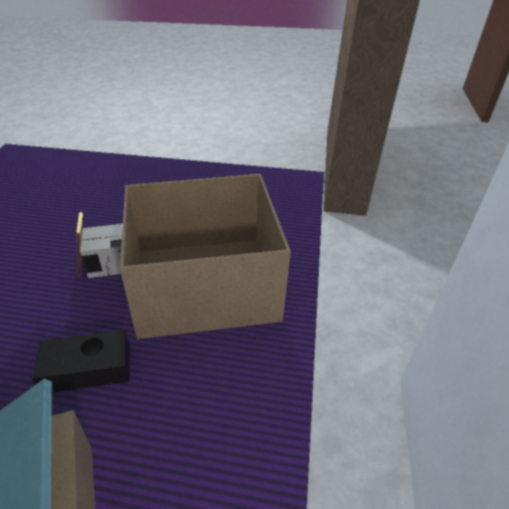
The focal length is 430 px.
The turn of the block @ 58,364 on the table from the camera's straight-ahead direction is 76 degrees.
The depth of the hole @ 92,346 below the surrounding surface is 11 mm.
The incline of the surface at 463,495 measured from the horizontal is 90 degrees.
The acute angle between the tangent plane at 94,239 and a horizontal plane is 0 degrees.
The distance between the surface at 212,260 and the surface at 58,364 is 226 mm.
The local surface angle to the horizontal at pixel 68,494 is 0 degrees.
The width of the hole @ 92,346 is 28 mm.
